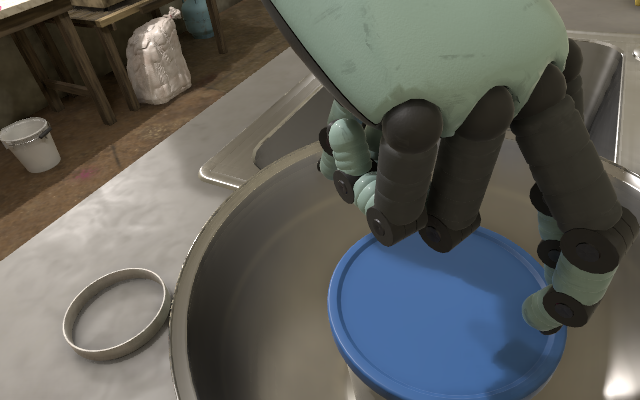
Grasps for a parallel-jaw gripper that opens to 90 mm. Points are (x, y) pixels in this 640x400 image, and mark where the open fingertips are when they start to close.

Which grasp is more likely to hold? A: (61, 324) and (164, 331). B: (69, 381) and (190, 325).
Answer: A

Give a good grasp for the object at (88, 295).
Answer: [[64, 349], [169, 281]]

